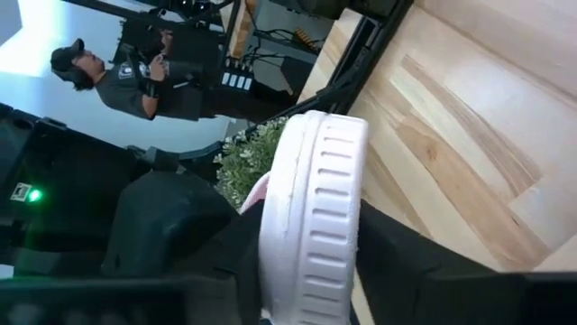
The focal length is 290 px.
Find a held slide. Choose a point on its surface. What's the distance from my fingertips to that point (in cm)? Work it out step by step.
Where the fingertips would meet: at (315, 210), depth ≈ 10.9 cm
Held slide: at (310, 225), depth ≈ 7.9 cm
Ahead = object depth − fingertip depth = 7.9 − 10.9 = -3.0 cm
Right of the fingertips ≈ -0.4 cm
Down from the fingertips ≈ -0.1 cm
Total distance = √(ahead² + right² + down²) = √((-3.0)² + (-0.4)² + (-0.1)²) = 3.0 cm
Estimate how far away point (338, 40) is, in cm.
56.3
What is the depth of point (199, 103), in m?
1.600
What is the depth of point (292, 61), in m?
1.636
